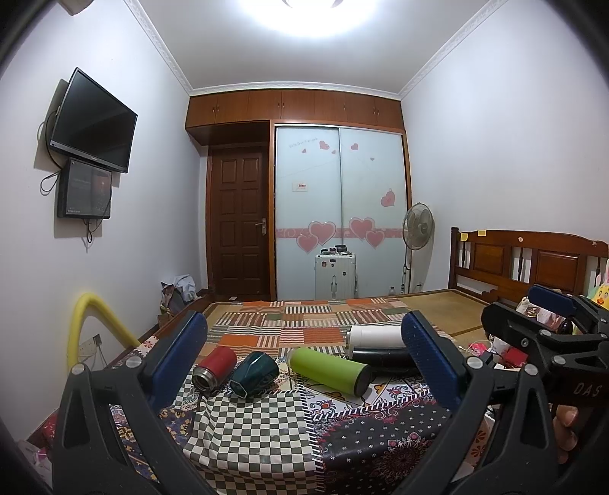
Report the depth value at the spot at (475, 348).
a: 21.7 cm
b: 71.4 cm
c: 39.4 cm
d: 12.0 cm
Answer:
b
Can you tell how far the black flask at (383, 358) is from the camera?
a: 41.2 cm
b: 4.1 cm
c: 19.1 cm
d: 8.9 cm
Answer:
a
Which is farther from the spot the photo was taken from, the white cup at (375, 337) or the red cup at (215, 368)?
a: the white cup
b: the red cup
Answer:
a
